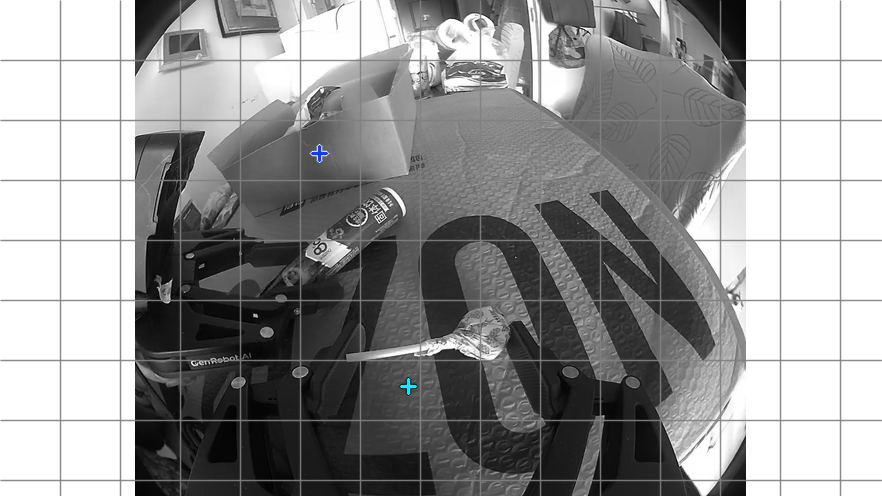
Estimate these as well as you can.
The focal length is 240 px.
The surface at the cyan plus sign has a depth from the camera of 11.1 centimetres.
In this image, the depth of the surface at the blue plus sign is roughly 19.3 centimetres.
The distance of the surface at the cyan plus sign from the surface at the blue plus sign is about 21.4 centimetres.
